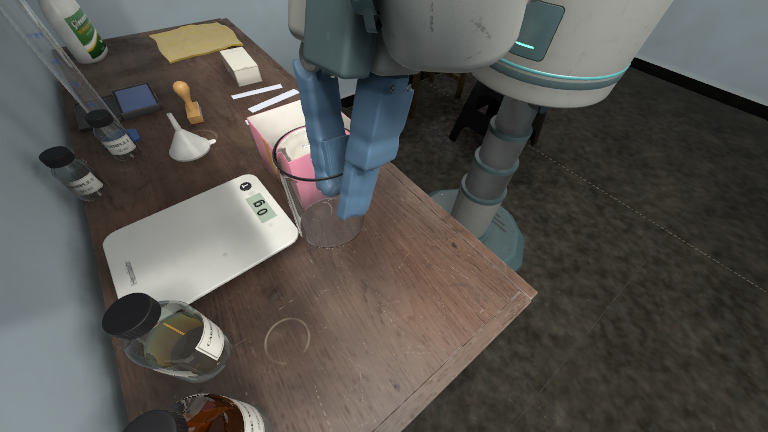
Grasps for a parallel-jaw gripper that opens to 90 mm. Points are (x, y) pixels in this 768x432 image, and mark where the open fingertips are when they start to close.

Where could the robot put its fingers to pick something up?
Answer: [[168, 135], [191, 128]]

